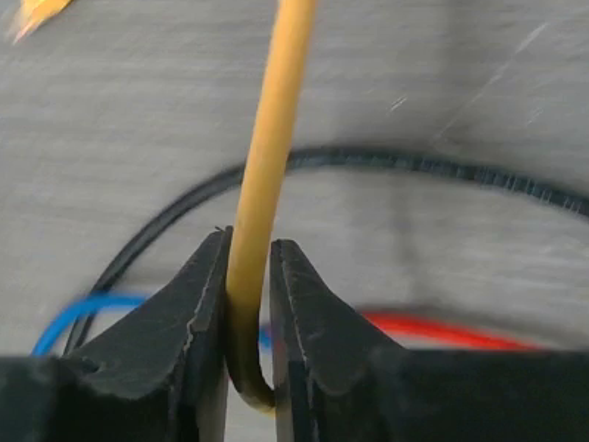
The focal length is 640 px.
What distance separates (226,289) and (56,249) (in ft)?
0.560

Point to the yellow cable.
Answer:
[289,84]

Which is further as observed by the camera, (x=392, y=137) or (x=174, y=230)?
(x=174, y=230)

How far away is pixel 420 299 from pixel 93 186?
5.19 inches

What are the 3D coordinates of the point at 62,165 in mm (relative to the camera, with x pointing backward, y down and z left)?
(-251, -22, 94)

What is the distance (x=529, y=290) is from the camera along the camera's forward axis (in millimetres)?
201

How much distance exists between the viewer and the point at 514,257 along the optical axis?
199 millimetres

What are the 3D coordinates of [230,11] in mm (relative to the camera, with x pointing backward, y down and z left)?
(-208, -70, 22)

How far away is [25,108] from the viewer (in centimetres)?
25.0

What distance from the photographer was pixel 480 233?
7.91 inches

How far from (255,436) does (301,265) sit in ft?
0.507

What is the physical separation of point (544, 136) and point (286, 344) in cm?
12.8

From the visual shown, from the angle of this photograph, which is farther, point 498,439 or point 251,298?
point 251,298

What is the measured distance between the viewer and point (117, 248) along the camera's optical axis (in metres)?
0.253

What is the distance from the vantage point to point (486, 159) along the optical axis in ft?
0.636

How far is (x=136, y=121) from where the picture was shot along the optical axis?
233mm

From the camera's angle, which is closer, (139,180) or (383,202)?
(383,202)

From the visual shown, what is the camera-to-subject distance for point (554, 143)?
0.186m
